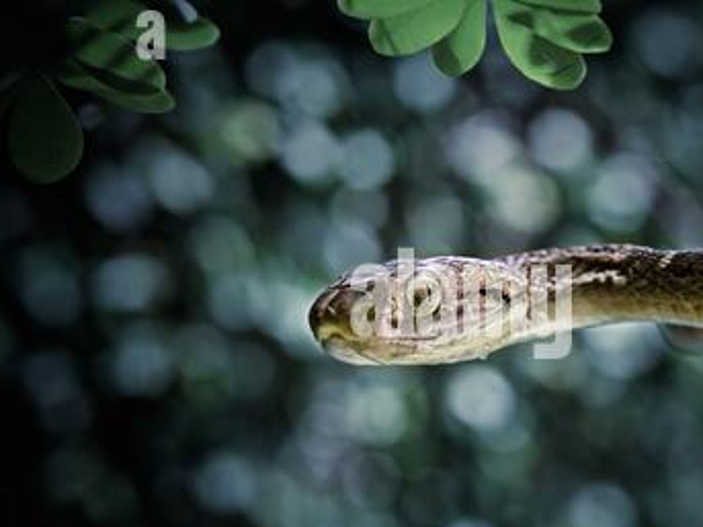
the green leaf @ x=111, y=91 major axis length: 20 mm.
